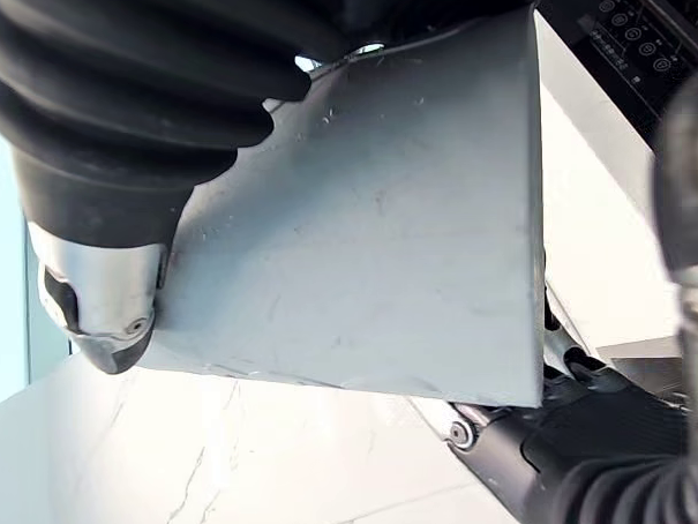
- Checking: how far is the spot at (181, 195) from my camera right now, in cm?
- 6.9 centimetres
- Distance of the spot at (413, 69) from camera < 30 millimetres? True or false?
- false
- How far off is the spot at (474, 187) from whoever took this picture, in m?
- 0.064 metres
